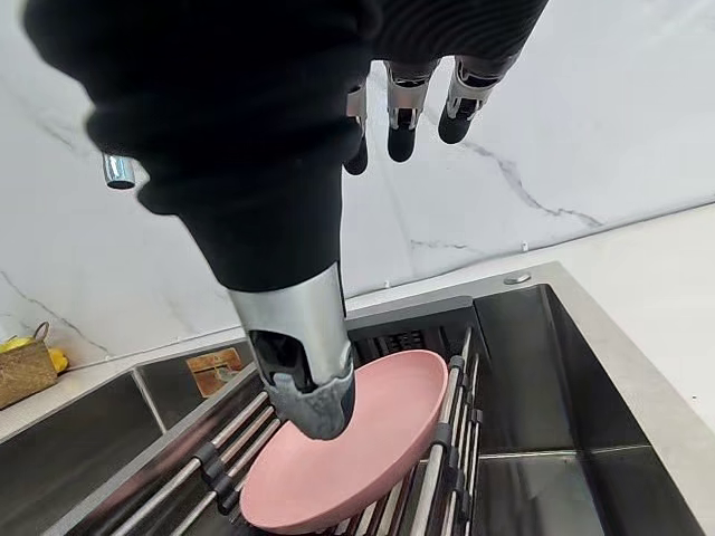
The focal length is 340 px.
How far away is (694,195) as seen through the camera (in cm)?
37.7

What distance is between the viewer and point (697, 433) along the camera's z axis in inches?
2.80

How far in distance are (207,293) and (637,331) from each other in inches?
24.68

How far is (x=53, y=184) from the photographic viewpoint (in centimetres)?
68.3

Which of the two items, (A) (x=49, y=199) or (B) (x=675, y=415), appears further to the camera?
(A) (x=49, y=199)

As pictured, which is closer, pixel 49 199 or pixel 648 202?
pixel 648 202

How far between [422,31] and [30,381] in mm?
930

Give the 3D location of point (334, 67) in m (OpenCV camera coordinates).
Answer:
(-0.002, -0.032, 0.051)

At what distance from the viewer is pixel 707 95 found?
356 millimetres

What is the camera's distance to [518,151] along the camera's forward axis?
0.430m

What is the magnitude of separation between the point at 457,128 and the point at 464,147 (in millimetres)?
280

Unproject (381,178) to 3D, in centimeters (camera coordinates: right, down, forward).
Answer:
(4.8, -15.0, 49.6)

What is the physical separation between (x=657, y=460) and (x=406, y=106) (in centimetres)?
17.4

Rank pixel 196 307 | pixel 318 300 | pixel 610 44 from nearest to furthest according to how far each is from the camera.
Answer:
pixel 318 300
pixel 610 44
pixel 196 307

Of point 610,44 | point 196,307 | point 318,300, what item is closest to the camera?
point 318,300

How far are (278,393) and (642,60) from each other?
0.531 metres

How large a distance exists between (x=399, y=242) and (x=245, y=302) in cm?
45.8

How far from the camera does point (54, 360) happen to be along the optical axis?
0.785 meters

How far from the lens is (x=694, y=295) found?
0.934ft

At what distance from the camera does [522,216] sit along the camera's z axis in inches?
17.43

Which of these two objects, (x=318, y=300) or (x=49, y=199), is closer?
(x=318, y=300)

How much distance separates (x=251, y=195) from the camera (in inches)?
1.88

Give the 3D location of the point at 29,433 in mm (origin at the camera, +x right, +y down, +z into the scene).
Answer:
(-476, 229, 497)
